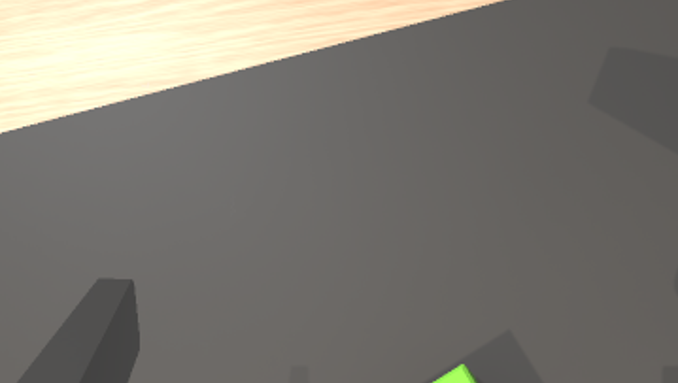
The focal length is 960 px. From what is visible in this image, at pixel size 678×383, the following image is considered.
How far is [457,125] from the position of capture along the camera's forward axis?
0.896 feet

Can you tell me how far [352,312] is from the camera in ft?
0.869

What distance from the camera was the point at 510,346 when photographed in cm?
25.2

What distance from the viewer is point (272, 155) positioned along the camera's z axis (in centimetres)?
28.4

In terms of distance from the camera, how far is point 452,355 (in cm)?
25.5

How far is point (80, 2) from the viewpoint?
0.318 m

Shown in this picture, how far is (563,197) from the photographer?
0.853ft
